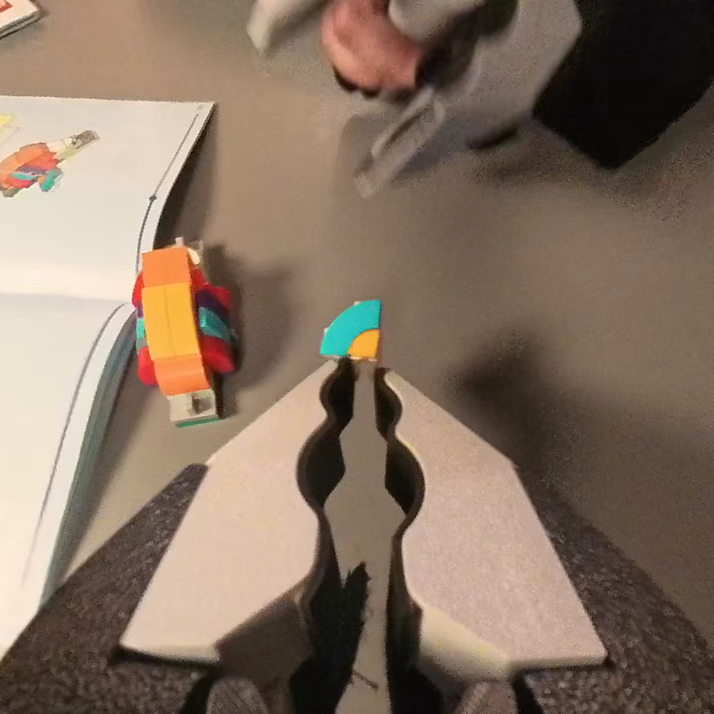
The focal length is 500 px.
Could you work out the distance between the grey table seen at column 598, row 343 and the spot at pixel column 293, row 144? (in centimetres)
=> Roughly 16.7 centimetres
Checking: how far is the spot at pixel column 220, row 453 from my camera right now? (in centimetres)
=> Roughly 9.7 centimetres
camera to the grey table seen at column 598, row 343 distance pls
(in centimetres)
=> Roughly 19.2 centimetres
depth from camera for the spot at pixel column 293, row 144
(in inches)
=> Roughly 10.0 inches
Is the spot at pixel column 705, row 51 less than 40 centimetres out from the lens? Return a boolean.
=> True
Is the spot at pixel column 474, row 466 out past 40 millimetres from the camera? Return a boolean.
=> True
